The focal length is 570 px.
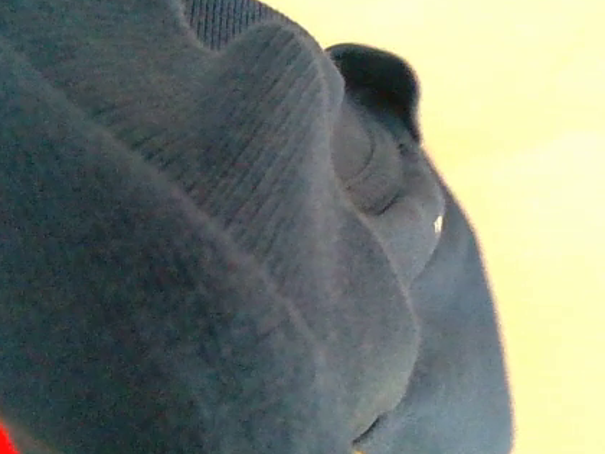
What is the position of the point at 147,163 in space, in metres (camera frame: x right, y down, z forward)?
(-0.018, -0.007, 0.065)

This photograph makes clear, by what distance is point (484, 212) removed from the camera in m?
0.289

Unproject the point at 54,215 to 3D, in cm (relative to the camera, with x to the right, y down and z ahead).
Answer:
(-2.6, -0.1, 5.8)

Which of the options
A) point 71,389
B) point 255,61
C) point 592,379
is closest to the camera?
point 71,389

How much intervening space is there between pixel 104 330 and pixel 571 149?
0.279 metres

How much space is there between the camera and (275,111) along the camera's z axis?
7.7cm

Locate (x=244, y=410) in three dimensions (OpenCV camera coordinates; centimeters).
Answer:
(-0.6, 1.9, 5.7)

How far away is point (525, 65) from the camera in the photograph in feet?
0.963

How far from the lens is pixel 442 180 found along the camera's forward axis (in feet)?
0.915

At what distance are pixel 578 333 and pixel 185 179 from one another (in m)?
0.262

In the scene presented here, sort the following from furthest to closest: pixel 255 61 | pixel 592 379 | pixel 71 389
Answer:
pixel 592 379 → pixel 255 61 → pixel 71 389

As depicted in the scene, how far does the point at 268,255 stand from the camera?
0.069 m

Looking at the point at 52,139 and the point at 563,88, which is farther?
the point at 563,88

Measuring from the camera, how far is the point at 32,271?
0.185ft

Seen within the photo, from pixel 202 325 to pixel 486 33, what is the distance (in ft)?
0.920

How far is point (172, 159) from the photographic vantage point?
2.65 inches

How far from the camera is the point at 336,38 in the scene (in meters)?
0.305

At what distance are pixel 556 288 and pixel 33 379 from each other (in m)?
0.271

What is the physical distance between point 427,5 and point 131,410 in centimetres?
29.1

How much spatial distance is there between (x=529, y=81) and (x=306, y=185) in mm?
250

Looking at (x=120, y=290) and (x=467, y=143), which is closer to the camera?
(x=120, y=290)

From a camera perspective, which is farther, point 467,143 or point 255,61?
point 467,143

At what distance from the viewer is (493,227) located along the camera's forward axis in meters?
0.288
